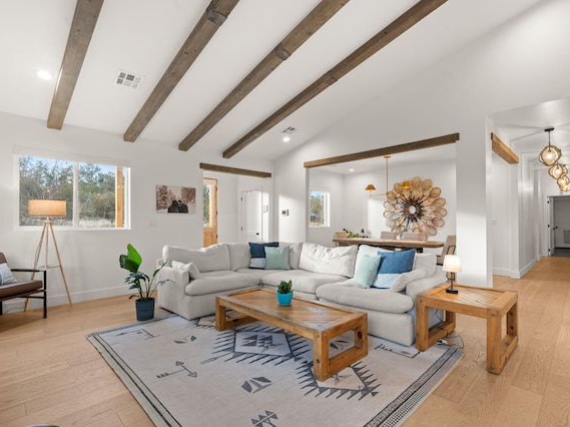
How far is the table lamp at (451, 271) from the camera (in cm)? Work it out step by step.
Endpoints: (451, 254), (451, 293)
Physical size ≈ 36.8 cm
Apparent size = 293 - 254 = 39 px
Focal length ≈ 320 px
Distance from the camera = focal length × physical size / apparent size = 320 × 36.8 / 39 = 301.9 cm
